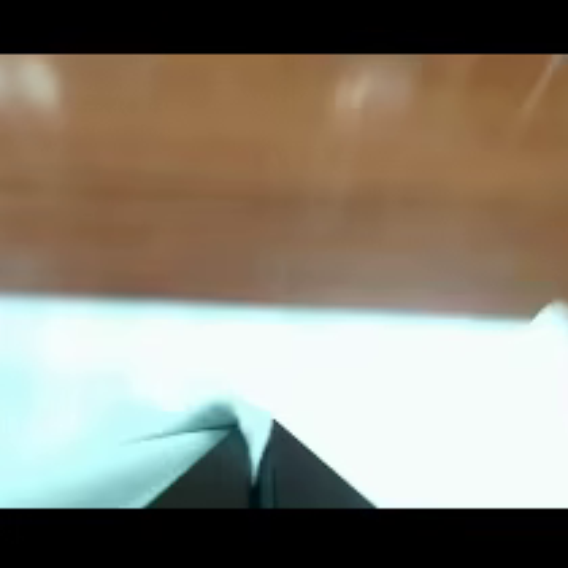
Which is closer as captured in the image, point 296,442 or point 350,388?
point 296,442

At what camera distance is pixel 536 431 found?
19.67 inches

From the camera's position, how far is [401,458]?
0.477m

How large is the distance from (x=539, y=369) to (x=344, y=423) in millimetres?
174

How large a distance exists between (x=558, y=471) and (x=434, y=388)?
110 millimetres

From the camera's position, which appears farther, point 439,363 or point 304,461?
point 439,363

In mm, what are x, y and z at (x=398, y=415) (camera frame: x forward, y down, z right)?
(494, 105, 91)

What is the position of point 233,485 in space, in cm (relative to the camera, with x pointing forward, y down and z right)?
(14.1, 4.7, -1.2)

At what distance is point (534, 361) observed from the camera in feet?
1.738

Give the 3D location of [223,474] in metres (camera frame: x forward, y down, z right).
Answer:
(0.146, 0.046, -0.014)

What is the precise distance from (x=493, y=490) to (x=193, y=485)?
39.5 cm

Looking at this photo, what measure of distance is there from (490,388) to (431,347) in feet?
0.187

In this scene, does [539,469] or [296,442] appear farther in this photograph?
[539,469]

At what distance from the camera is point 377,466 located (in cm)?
47.1

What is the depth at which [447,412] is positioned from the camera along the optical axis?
0.500 m

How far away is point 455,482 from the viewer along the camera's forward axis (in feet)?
1.549

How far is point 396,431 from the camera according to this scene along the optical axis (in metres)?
0.487

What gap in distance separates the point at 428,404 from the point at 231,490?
38.9cm

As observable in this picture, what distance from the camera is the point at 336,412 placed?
49.0 centimetres

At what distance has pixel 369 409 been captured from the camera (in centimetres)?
49.4

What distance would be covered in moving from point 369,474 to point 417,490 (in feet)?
0.124
